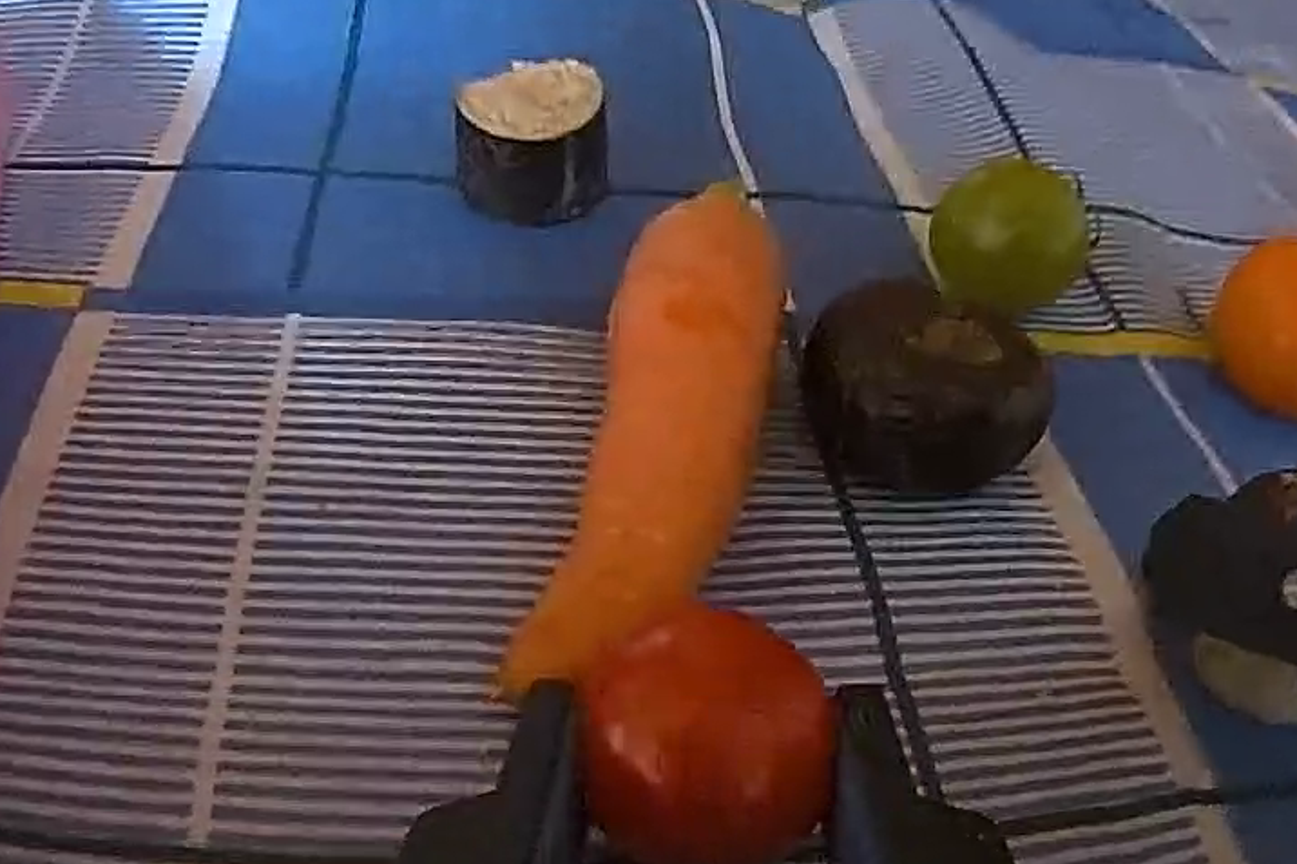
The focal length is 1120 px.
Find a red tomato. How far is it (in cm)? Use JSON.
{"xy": [709, 756], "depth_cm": 10.9}
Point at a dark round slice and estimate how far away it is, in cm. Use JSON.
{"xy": [924, 383], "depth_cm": 17.9}
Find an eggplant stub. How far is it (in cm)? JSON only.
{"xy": [533, 138], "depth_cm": 21.5}
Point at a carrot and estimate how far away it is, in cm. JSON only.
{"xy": [682, 410], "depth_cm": 16.3}
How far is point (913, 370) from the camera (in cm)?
18.0
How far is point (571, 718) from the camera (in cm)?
11.4
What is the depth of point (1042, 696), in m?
0.156
